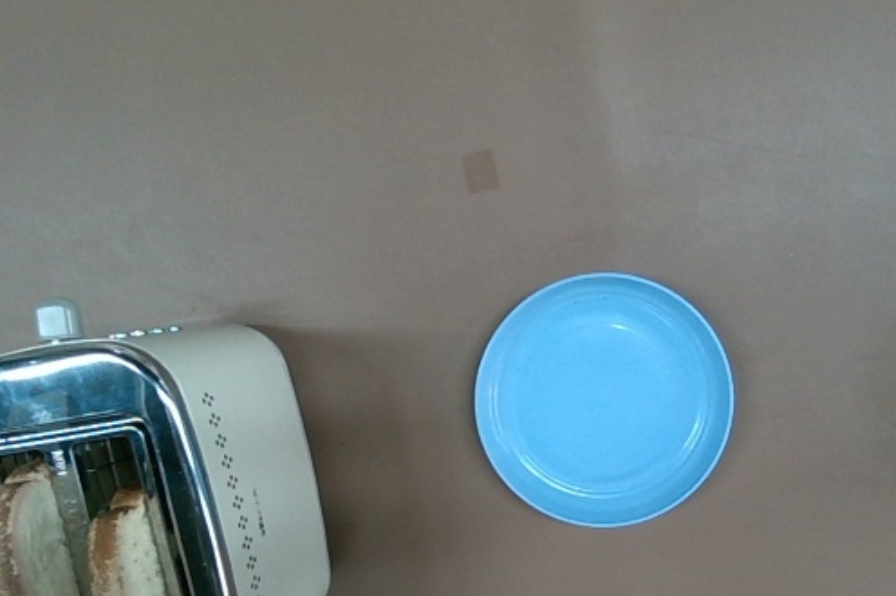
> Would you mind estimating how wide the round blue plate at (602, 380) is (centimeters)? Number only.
19.9
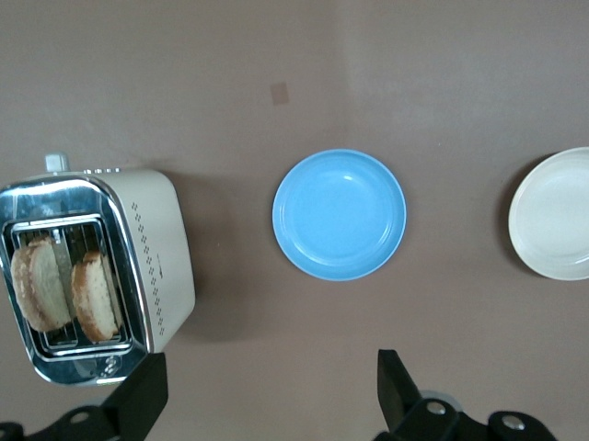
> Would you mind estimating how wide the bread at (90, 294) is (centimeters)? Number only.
3.8
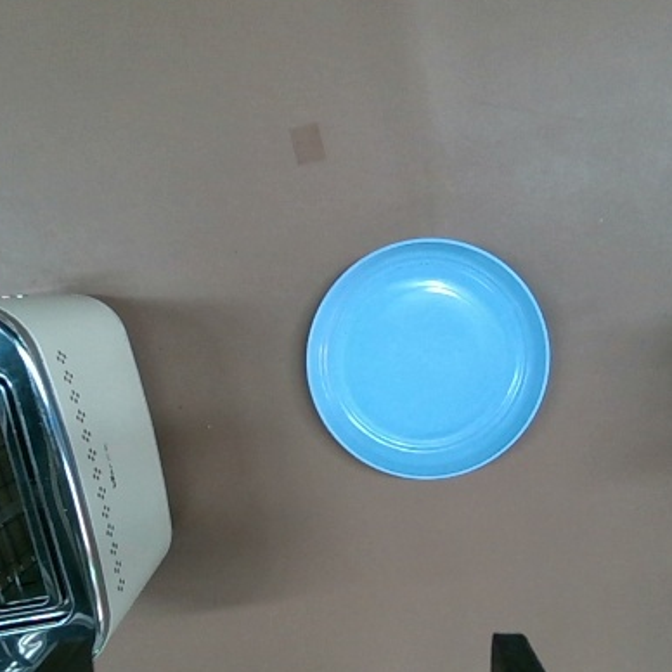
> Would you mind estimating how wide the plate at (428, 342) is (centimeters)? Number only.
20.0
